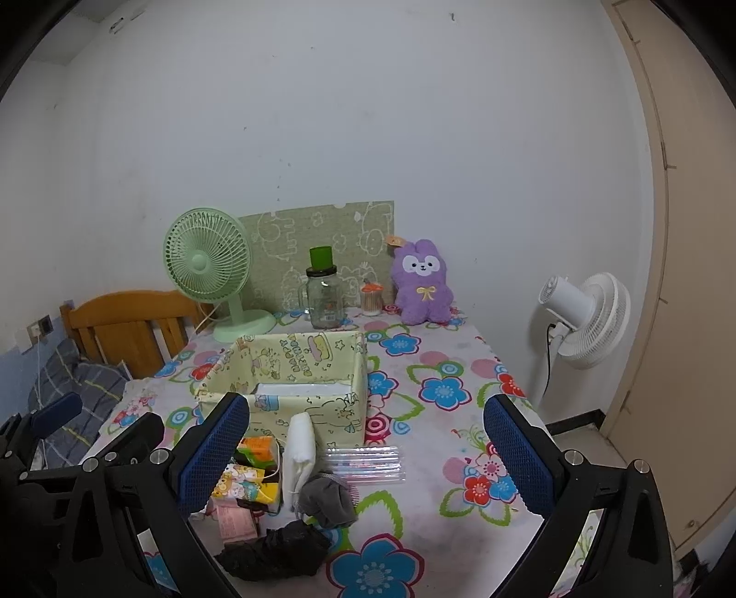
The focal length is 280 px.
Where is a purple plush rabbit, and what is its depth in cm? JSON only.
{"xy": [417, 271], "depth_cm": 64.5}
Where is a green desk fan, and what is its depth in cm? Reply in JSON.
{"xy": [205, 245], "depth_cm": 49.5}
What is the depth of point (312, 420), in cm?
28.2
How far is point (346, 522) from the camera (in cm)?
20.9
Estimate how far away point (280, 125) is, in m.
0.595
